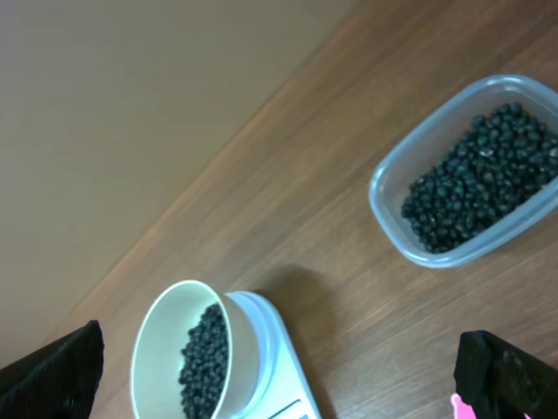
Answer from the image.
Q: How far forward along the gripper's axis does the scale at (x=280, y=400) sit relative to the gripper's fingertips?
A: 200 millimeters
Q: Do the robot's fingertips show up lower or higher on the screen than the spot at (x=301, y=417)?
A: Higher
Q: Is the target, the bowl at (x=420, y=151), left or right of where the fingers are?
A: Right
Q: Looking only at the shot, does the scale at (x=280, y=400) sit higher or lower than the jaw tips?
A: Lower
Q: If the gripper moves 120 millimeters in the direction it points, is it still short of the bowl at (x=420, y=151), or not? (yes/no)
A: Yes
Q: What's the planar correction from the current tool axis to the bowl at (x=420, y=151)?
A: 120 millimeters right and 23 millimeters down
